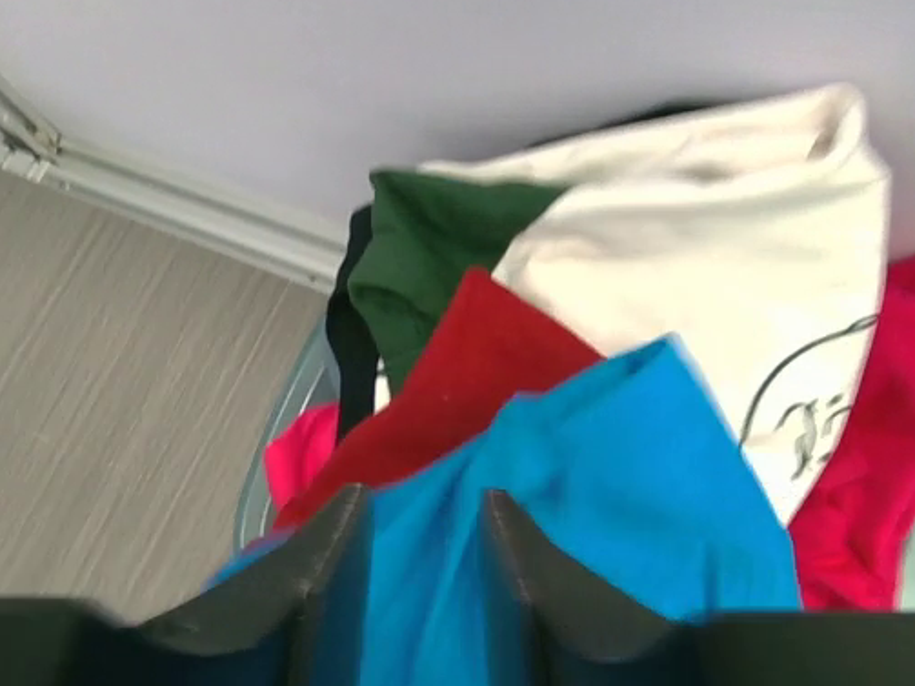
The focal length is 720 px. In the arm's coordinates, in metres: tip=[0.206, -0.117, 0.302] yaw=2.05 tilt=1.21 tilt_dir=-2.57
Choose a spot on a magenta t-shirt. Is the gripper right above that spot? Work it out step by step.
Magenta t-shirt: at (906, 424)
Spot straight below the gripper: (539, 607)
Gap right in the image ≈ 0.176 m
Gap up in the image ≈ 0.072 m
Image right, in the arm's axes = (cos(yaw), sin(yaw)) = (cos(2.05), sin(2.05)) = (-0.461, 0.887)
Image up, in the arm's axes = (-sin(yaw), cos(yaw)) = (-0.887, -0.461)
Move = gap right * image right + gap up * image up = 0.176 * (-0.461, 0.887) + 0.072 * (-0.887, -0.461) = (-0.145, 0.123) m
Goal = tip + move = (0.206, -0.117) + (-0.145, 0.123) = (0.061, 0.006) m
Distance to move = sqrt((-0.145)^2 + 0.123^2) = 0.190 m
Lined up (within 0.02 m)? 0.190 >= 0.02, so no
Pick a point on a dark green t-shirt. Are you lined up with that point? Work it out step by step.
Dark green t-shirt: at (433, 224)
Spot straight below the gripper: (539, 607)
Gap right in the image ≈ -0.030 m
Gap up in the image ≈ 0.163 m
Image right, in the arm's axes = (cos(yaw), sin(yaw)) = (cos(2.05), sin(2.05)) = (-0.461, 0.887)
Image up, in the arm's axes = (-sin(yaw), cos(yaw)) = (-0.887, -0.461)
Move = gap right * image right + gap up * image up = -0.030 * (-0.461, 0.887) + 0.163 * (-0.887, -0.461) = (-0.131, -0.102) m
Goal = tip + move = (0.206, -0.117) + (-0.131, -0.102) = (0.075, -0.219) m
Distance to move = sqrt((-0.131)^2 + (-0.102)^2) = 0.166 m
Lined up (within 0.02 m)? 0.166 >= 0.02, so no
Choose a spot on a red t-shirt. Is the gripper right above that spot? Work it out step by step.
Red t-shirt: at (461, 379)
Spot straight below the gripper: (539, 607)
Gap right in the image ≈ -0.015 m
Gap up in the image ≈ 0.078 m
Image right, in the arm's axes = (cos(yaw), sin(yaw)) = (cos(2.05), sin(2.05)) = (-0.461, 0.887)
Image up, in the arm's axes = (-sin(yaw), cos(yaw)) = (-0.887, -0.461)
Move = gap right * image right + gap up * image up = -0.015 * (-0.461, 0.887) + 0.078 * (-0.887, -0.461) = (-0.062, -0.049) m
Goal = tip + move = (0.206, -0.117) + (-0.062, -0.049) = (0.144, -0.166) m
Distance to move = sqrt((-0.062)^2 + (-0.049)^2) = 0.079 m
Lined up (within 0.02 m)? 0.079 >= 0.02, so no
